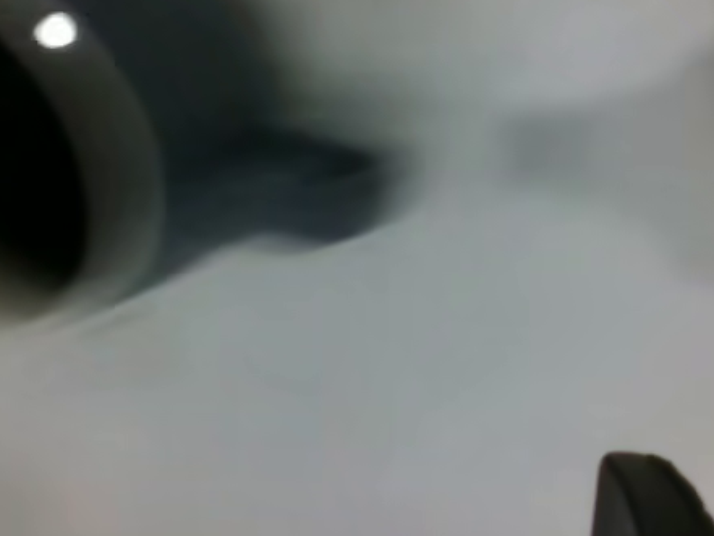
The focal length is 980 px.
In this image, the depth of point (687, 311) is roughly 25.4 centimetres.
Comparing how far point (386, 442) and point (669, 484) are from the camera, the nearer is point (669, 484).
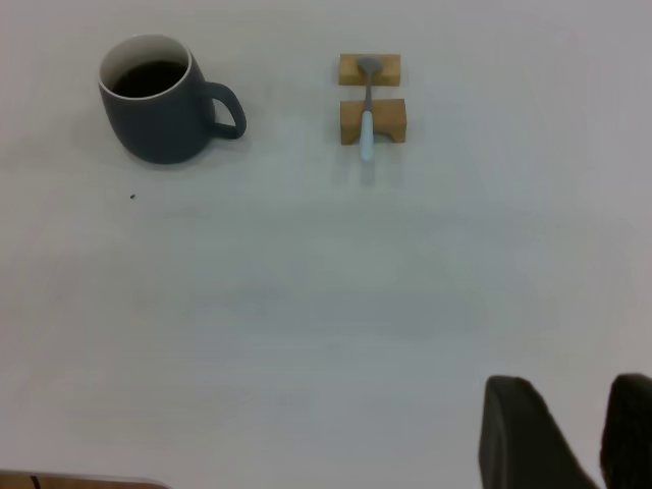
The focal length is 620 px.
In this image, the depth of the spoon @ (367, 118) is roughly 55.2 centimetres.
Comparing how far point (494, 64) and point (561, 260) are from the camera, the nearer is point (561, 260).
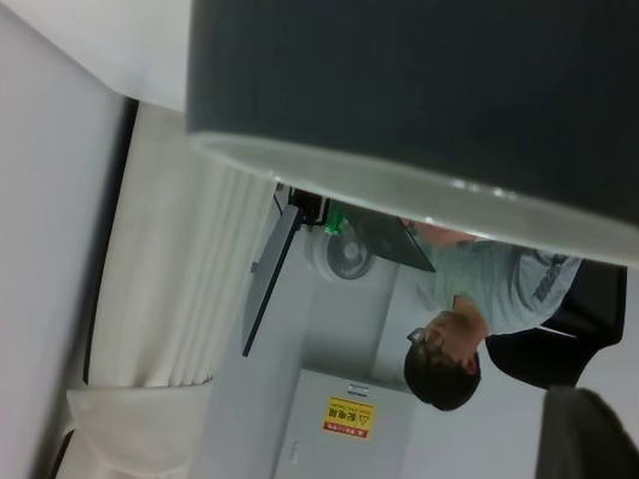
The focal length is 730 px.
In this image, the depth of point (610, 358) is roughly 302.7 centimetres.
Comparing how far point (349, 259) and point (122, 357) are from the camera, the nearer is point (122, 357).
